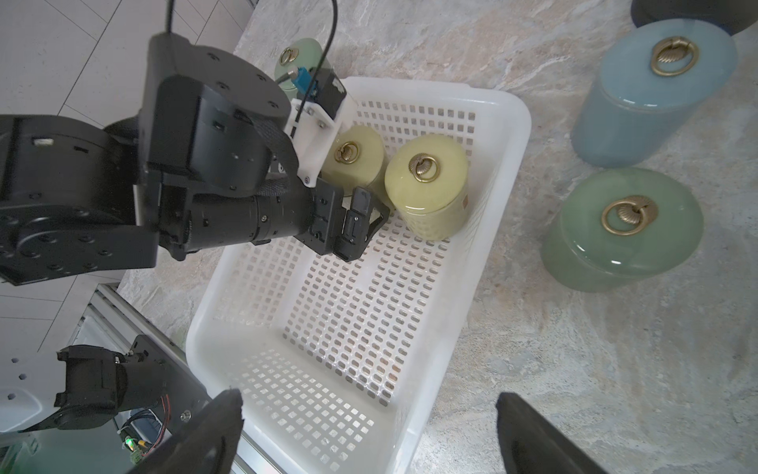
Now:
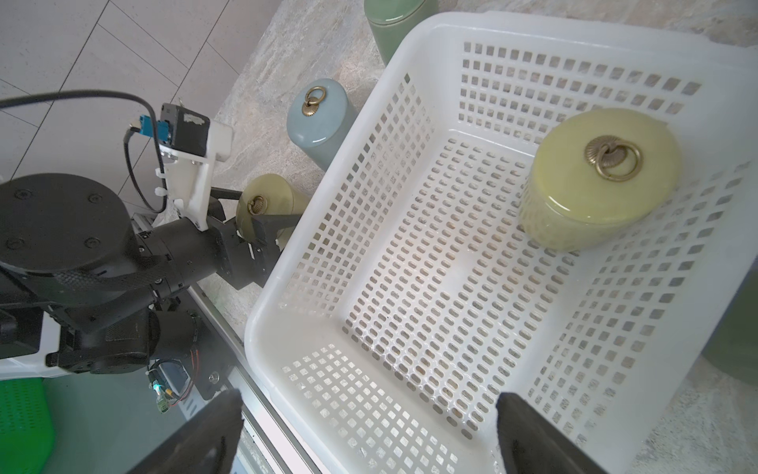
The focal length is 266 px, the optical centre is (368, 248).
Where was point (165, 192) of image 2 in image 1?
moved
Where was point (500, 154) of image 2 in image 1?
hidden
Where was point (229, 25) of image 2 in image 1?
hidden
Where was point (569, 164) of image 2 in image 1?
[406, 174]
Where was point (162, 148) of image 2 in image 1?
moved
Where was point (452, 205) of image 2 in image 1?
hidden
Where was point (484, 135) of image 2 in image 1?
hidden
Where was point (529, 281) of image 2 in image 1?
[418, 267]
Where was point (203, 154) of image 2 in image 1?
moved
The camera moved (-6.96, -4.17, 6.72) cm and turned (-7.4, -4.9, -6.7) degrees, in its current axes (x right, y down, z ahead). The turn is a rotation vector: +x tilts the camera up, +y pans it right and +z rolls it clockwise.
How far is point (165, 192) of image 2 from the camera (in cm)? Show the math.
In image 1: it moved, so can't triangulate
Depth ≈ 25.1 cm
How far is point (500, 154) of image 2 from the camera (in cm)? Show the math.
In image 1: hidden, so can't triangulate
Depth ≈ 29.4 cm
